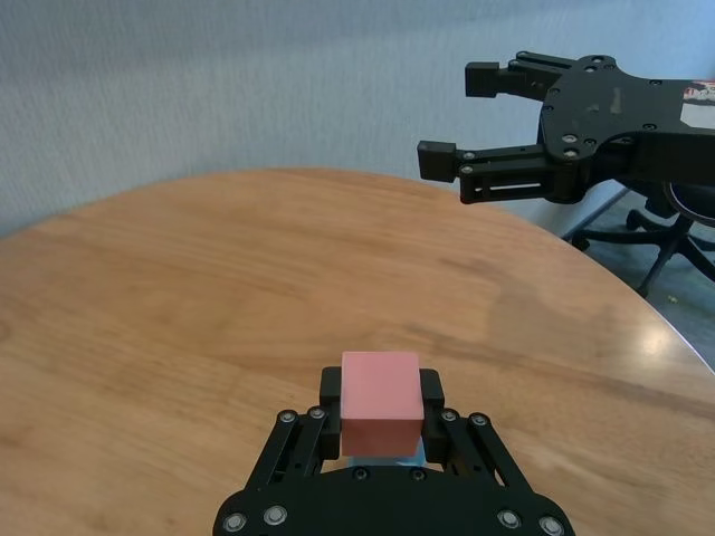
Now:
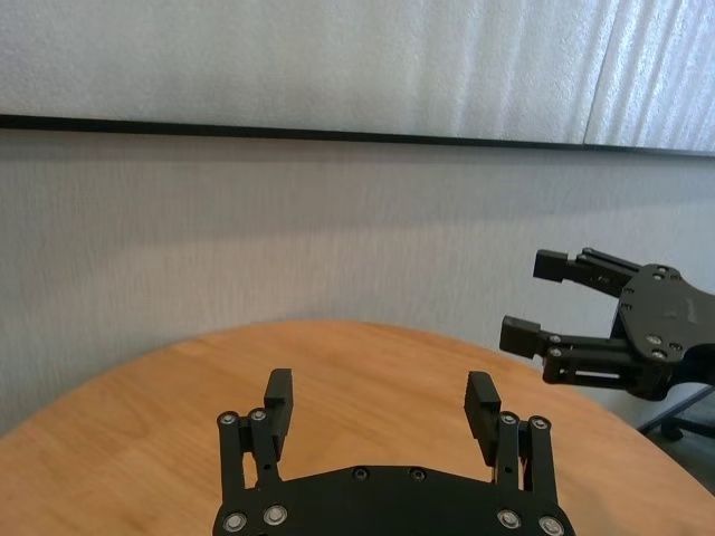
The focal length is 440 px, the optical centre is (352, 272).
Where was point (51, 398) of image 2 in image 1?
out of view
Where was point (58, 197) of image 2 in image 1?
out of view
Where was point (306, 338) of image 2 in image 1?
[203, 196]
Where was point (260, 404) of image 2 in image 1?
[153, 278]
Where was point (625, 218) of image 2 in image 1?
[550, 22]
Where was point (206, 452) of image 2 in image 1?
[90, 343]
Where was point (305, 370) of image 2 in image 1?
[205, 232]
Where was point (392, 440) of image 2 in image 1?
[312, 291]
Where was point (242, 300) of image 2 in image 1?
[113, 160]
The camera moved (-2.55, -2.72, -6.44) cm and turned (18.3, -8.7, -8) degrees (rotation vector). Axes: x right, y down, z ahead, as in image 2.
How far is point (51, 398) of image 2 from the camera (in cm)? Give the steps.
In image 1: out of view, so can't triangulate
Depth: about 47.3 cm
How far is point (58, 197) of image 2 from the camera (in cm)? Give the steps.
In image 1: out of view, so can't triangulate
Depth: about 41.3 cm
